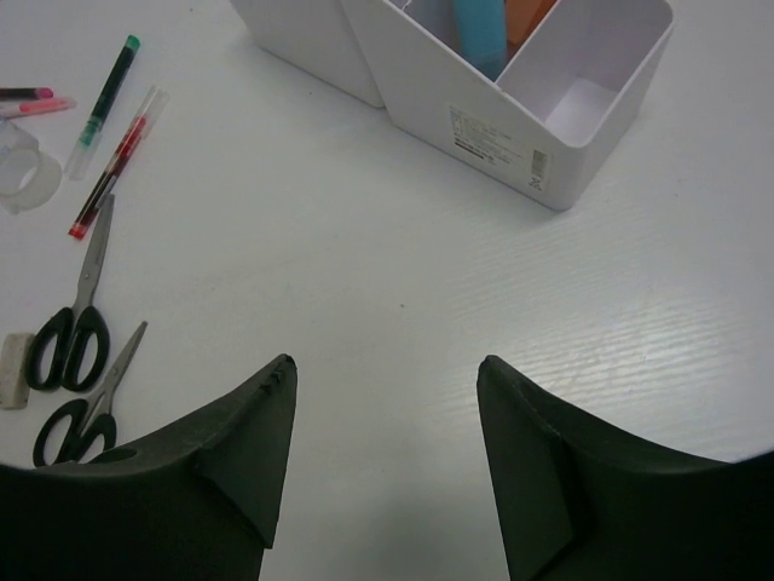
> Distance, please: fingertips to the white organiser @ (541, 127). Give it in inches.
5.6in
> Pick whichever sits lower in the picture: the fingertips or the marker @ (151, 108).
the fingertips
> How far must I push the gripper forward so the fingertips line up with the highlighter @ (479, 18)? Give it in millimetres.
166mm
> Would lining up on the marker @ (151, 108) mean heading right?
no
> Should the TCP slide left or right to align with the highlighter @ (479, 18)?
right
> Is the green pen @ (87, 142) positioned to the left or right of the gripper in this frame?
left
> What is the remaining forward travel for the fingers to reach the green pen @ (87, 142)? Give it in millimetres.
279mm
